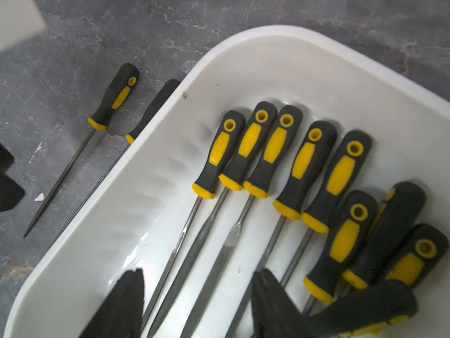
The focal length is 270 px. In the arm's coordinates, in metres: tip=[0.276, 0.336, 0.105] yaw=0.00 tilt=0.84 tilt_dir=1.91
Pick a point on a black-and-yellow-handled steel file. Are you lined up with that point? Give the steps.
Black-and-yellow-handled steel file: at (125, 79)
Going straight down, the gripper lands at: (245, 256)
Error right in the picture ≈ -0.095 m
Error up in the picture ≈ 0.128 m
Picture right, in the arm's axes = (cos(yaw), sin(yaw)) = (cos(0.00), sin(0.00)) = (1.000, 0.000)
Picture up, in the arm's axes = (-sin(yaw), cos(yaw)) = (0.000, 1.000)
Move = error right * picture right + error up * picture up = -0.095 * (1.000, 0.000) + 0.128 * (0.000, 1.000) = (-0.095, 0.128) m
Goal = tip + move = (0.276, 0.336) + (-0.095, 0.128) = (0.181, 0.464) m
Distance to move = sqrt((-0.095)^2 + 0.128^2) = 0.159 m
Lined up (within 0.02 m)? 0.159 >= 0.02, so no
